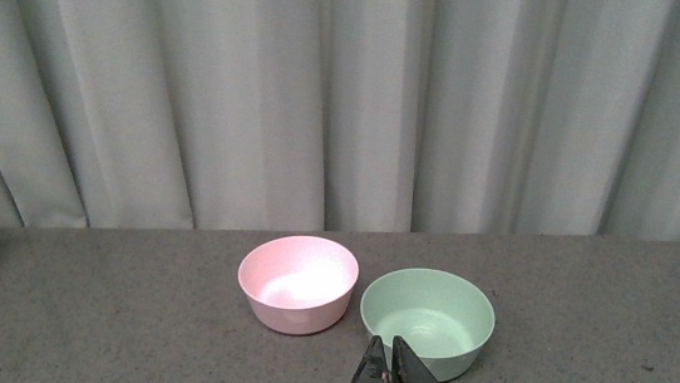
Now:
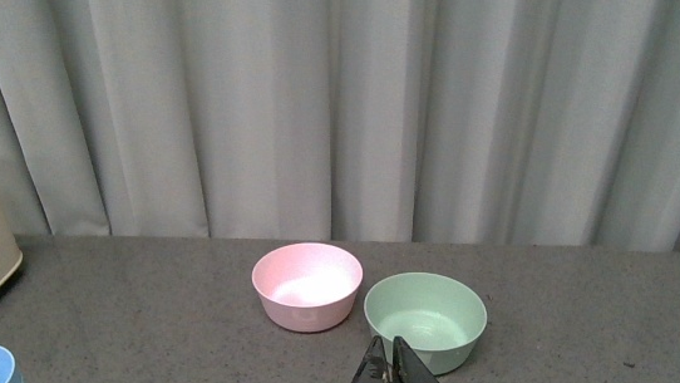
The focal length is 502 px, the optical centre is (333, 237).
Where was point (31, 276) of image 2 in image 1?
[0, 274]
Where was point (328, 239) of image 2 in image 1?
[321, 230]
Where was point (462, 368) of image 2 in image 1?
[467, 374]
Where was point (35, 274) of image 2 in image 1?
[5, 271]
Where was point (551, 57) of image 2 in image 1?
[562, 31]
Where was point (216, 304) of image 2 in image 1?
[200, 304]
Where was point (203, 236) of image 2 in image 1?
[188, 228]
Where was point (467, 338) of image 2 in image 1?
[473, 342]
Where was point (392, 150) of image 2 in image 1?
[389, 134]
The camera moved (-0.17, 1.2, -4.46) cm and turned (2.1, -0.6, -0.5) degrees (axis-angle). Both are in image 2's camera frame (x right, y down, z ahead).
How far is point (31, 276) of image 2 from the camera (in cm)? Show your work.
Same point in image 1: (0, 274)
Lens distortion: small
Corrected for the turn = (0, 274) rotated by (-2.1, 0.6, 0.5) degrees = (6, 289)
Parallax in x = 6 - 31 = -25 px
Pixels from centre = 6 - 333 = -327 px
Depth = (focal length × move right - pixels from centre × move ahead) / parallax = (502 × (-0.17) - (-327) × (-4.46)) / (-25) = (-85.34 - 1458.42) / (-25) = -1543.76 / (-25) = 61.8 cm
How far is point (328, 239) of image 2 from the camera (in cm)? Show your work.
Same point in image 1: (321, 230)
Lens distortion: small
Corrected for the turn = (321, 230) rotated by (-2.1, 0.6, 0.5) degrees = (326, 248)
Parallax in y = 248 - 239 = 9 px, too small to triangulate
Estimated depth ≈ 71.9 cm
